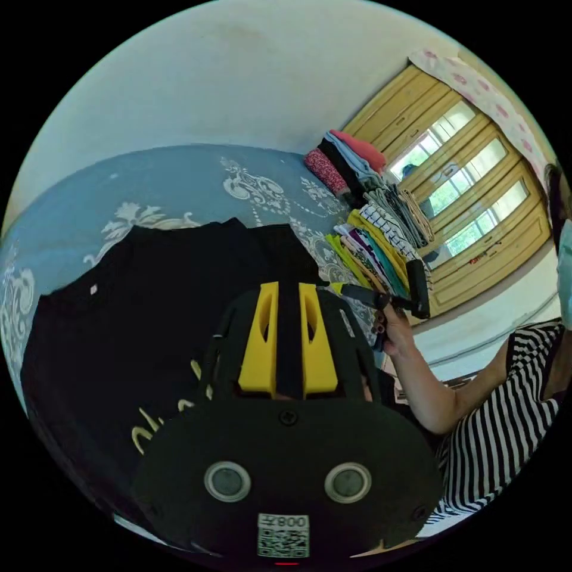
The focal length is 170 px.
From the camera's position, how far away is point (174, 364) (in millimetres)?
182

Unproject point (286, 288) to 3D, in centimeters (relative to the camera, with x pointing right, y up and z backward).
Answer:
(-0.6, 0.6, -36.1)

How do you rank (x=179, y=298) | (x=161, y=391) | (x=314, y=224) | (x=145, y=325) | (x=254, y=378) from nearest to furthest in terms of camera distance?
(x=254, y=378) → (x=161, y=391) → (x=145, y=325) → (x=179, y=298) → (x=314, y=224)

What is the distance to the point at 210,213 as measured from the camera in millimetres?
351

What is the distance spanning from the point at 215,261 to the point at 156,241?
12.5cm

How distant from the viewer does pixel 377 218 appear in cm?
43.6

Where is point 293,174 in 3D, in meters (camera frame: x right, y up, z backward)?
(0.023, 0.590, -0.725)

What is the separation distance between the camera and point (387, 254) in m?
0.451

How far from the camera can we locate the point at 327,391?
0.061 meters

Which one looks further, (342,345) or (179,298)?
(179,298)

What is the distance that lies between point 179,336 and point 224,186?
439 millimetres

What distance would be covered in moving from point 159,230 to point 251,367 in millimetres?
336

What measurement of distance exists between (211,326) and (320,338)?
0.679 feet

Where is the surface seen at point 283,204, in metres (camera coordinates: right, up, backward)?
(-0.019, 0.296, -0.529)

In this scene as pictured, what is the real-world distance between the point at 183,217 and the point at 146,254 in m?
0.129

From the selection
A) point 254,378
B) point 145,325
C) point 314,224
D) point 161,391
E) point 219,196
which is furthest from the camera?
point 314,224

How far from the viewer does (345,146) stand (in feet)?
2.279

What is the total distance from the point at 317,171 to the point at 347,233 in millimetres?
614

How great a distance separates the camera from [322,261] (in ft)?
1.583

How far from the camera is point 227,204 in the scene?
39.4 cm

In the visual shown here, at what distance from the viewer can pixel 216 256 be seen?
0.294 m

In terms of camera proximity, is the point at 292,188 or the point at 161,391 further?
the point at 292,188

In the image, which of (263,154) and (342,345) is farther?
(263,154)
